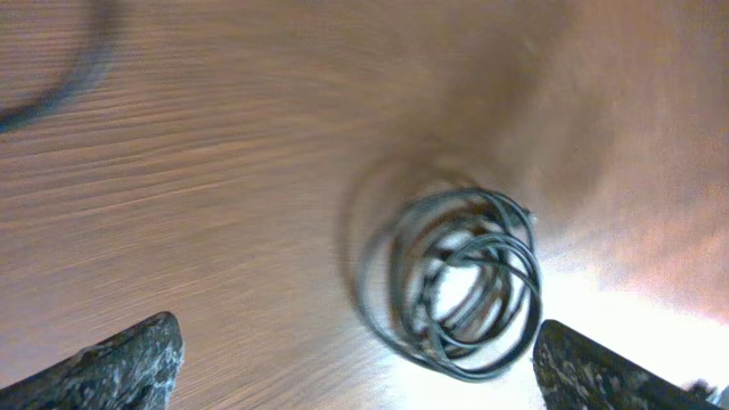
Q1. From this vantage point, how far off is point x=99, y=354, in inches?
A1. 2.7in

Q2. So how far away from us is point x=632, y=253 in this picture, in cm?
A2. 44.5cm

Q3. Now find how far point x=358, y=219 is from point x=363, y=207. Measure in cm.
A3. 0.9cm

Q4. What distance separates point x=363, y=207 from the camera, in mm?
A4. 270mm

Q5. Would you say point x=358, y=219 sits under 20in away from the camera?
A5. yep

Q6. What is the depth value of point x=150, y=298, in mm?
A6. 216mm

